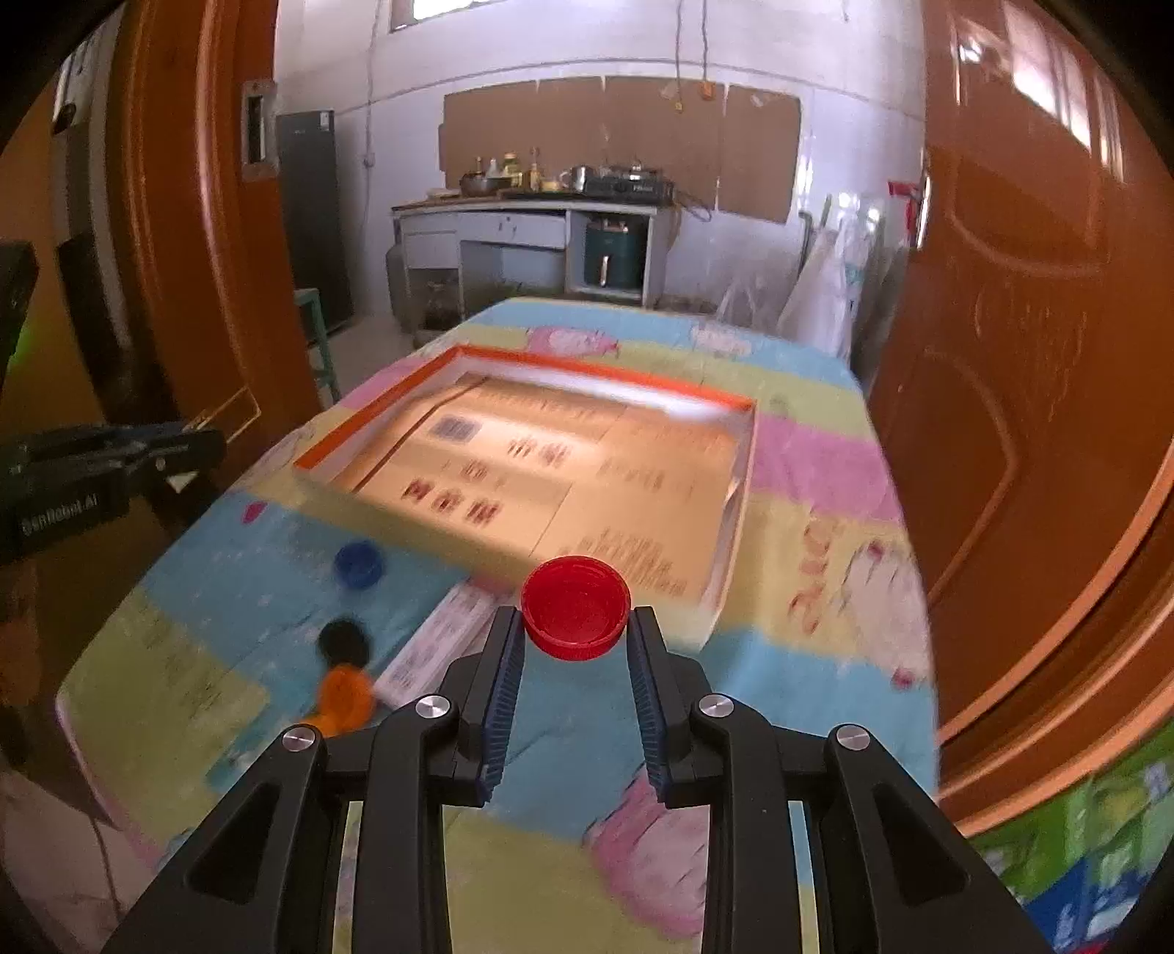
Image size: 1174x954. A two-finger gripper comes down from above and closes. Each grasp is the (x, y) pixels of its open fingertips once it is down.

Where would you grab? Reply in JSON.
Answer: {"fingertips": [[328, 546], [396, 591]]}

